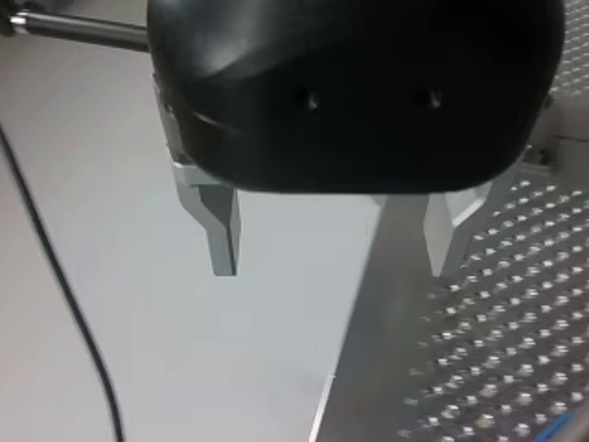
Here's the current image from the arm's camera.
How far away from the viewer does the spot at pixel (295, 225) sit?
454 millimetres
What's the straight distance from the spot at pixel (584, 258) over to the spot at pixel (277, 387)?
240 millimetres
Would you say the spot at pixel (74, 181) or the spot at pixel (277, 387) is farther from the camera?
The spot at pixel (74, 181)
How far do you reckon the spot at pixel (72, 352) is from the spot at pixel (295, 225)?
190 millimetres
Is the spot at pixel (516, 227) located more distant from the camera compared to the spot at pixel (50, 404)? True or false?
True
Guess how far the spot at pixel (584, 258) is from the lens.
406 millimetres
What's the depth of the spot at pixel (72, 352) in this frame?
378 millimetres
